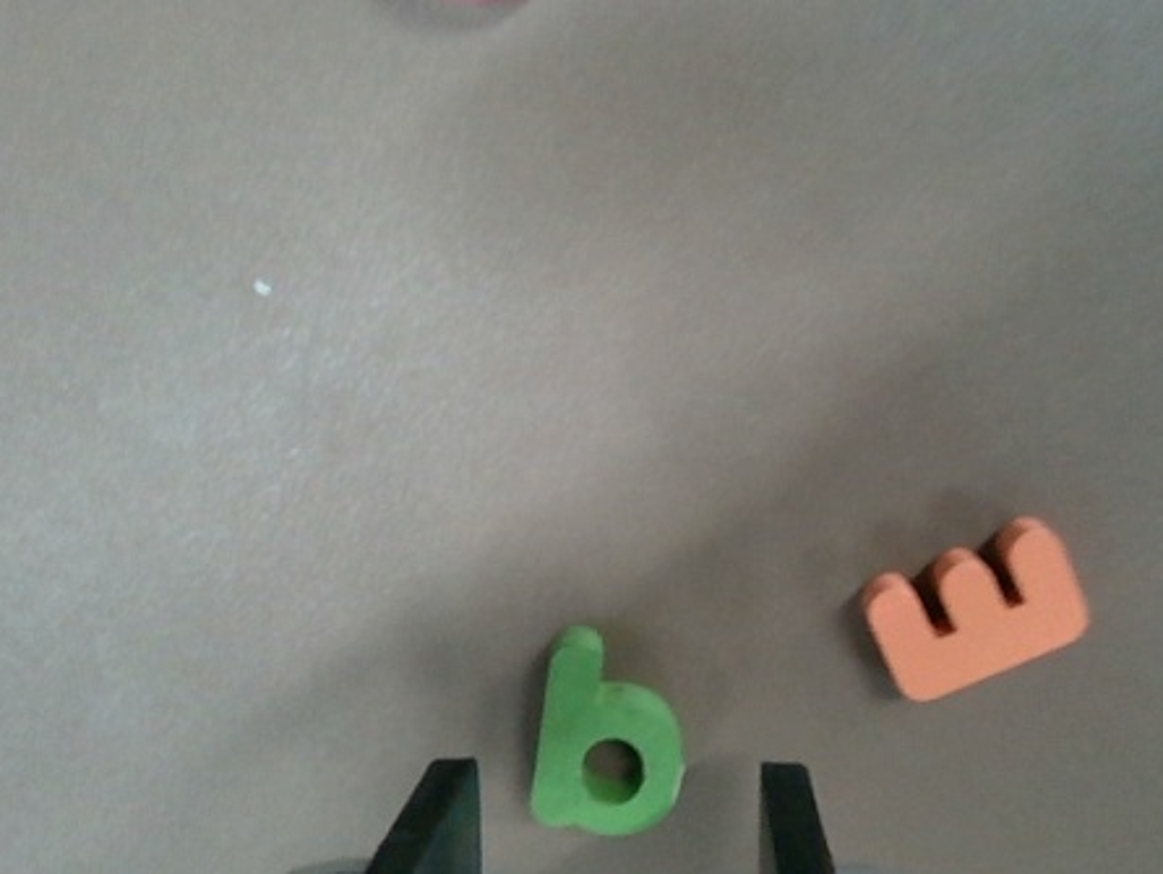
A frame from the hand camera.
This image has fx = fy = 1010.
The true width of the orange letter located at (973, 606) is 2.1 centimeters.
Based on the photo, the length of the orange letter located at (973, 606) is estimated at 3.3 centimeters.
